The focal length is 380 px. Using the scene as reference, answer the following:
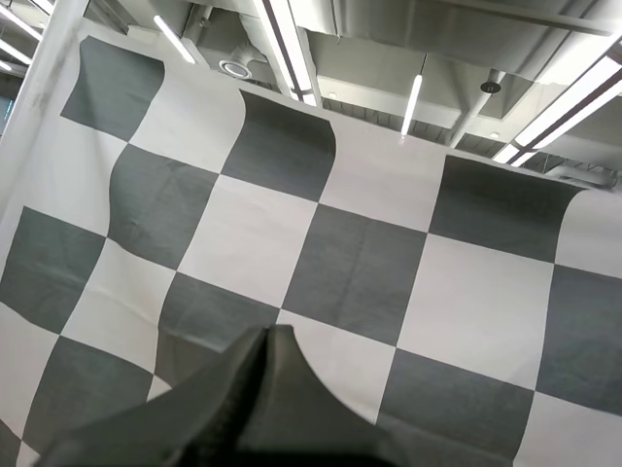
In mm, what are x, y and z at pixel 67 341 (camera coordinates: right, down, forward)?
(-356, 152, 540)

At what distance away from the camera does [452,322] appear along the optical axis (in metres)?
0.450

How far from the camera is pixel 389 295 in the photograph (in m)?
0.472

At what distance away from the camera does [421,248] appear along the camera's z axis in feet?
1.579

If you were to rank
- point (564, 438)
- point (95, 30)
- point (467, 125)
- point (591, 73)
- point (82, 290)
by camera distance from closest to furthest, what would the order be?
point (564, 438) < point (82, 290) < point (95, 30) < point (591, 73) < point (467, 125)

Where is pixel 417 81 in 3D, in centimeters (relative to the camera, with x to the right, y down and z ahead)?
(82.0, -122.9, 295.1)

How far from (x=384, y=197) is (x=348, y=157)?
3.02 inches

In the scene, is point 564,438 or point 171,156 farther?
point 171,156

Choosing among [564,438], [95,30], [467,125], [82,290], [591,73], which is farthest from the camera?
[467,125]

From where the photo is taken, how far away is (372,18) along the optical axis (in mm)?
2026

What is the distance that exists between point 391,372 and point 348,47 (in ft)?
10.550

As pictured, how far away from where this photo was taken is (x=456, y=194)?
0.494 m

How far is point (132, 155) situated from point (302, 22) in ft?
6.875

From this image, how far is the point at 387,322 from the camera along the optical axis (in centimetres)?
46.4

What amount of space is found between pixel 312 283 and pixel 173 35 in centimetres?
305.1

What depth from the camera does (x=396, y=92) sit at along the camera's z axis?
305.5 cm

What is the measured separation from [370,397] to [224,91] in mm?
476

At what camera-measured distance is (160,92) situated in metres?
0.580

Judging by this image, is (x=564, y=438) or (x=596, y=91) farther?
(x=596, y=91)

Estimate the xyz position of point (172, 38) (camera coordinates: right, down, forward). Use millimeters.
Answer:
(-1077, -1522, 2858)

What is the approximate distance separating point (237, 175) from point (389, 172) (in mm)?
212

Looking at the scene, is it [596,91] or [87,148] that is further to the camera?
[596,91]

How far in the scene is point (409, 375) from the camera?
17.45 inches
